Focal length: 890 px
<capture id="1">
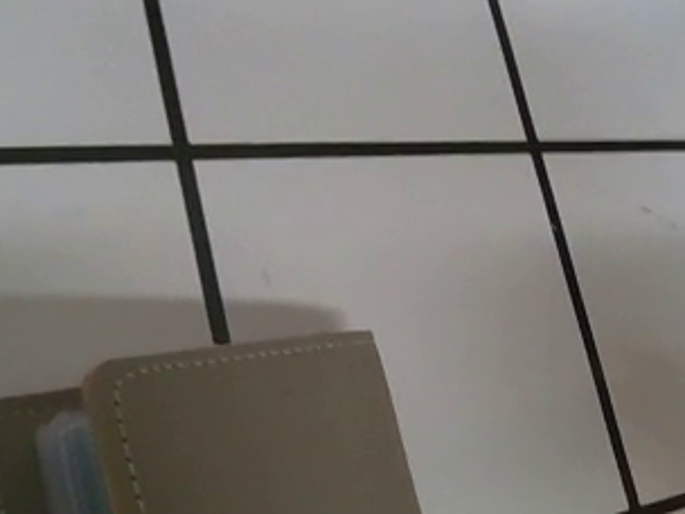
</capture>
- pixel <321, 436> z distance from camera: 16 cm
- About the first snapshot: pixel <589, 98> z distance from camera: 26 cm
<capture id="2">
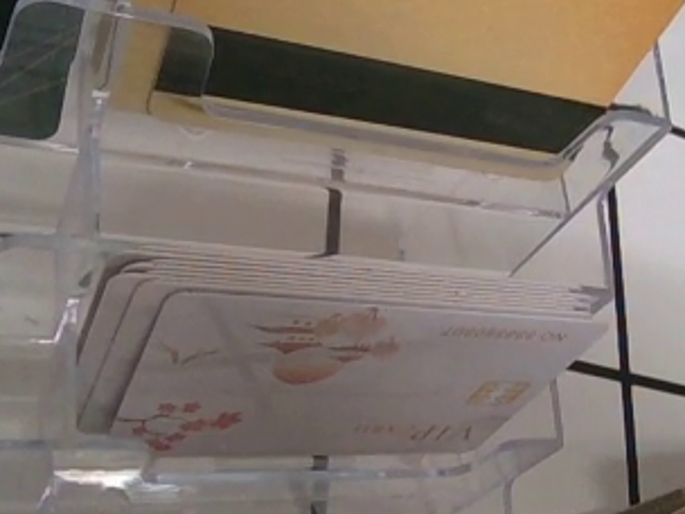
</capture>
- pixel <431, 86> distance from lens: 16 cm
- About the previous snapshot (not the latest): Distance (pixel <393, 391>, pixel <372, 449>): 3 cm
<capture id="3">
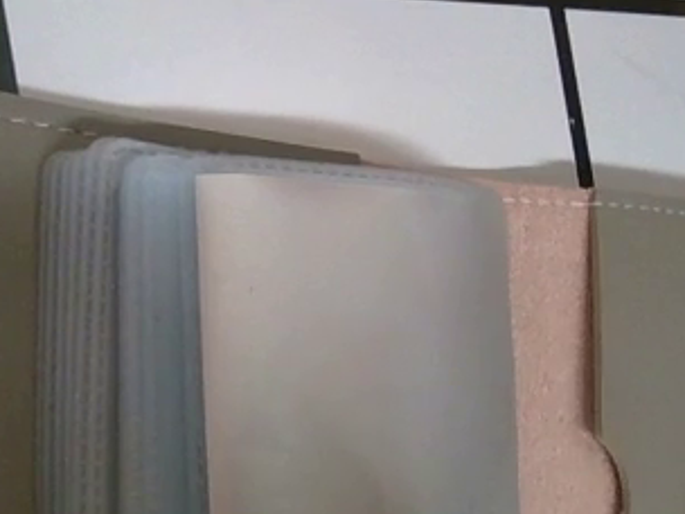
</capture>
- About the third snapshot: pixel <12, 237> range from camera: 11 cm
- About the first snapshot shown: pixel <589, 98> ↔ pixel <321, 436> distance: 15 cm
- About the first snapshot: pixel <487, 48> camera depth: 25 cm
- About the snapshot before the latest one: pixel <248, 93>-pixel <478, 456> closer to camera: pixel <248, 93>
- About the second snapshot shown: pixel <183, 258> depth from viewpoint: 13 cm
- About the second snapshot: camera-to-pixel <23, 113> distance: 13 cm
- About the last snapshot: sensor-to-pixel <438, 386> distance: 11 cm
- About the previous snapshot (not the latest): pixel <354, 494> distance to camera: 21 cm
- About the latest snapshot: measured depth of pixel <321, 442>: 10 cm
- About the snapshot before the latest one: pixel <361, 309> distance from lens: 14 cm
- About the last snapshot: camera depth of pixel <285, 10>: 14 cm
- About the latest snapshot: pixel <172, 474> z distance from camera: 10 cm
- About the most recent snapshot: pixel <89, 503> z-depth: 10 cm
